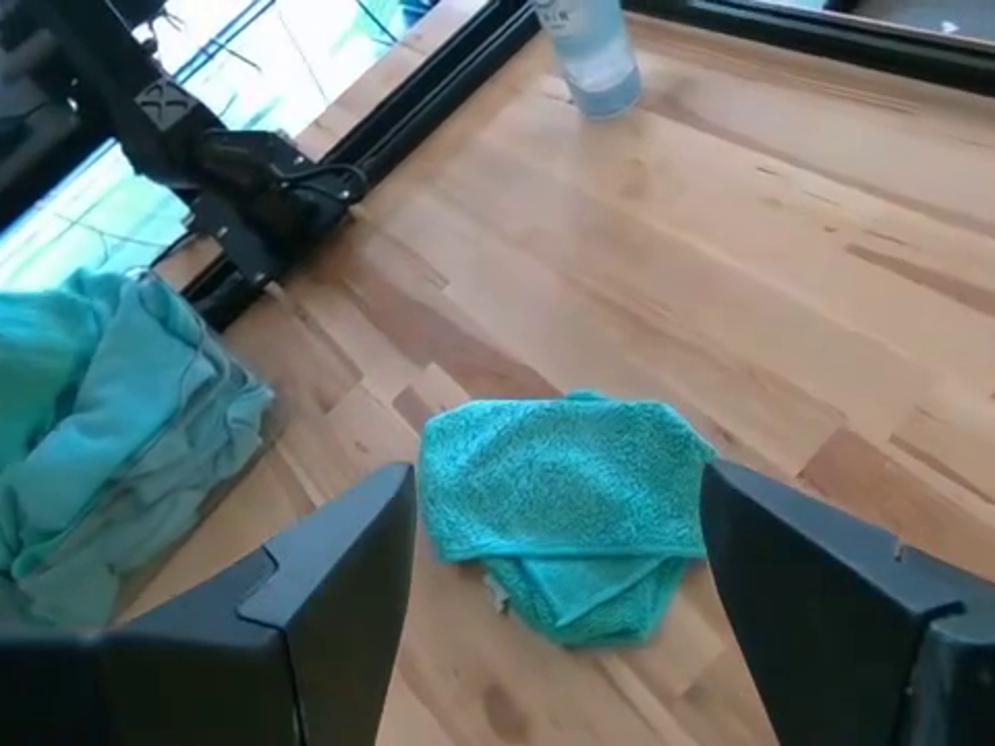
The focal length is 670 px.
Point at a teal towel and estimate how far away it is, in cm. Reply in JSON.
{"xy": [558, 477], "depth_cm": 38.3}
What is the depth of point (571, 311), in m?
0.474
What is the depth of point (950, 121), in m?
0.424
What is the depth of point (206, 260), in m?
0.700
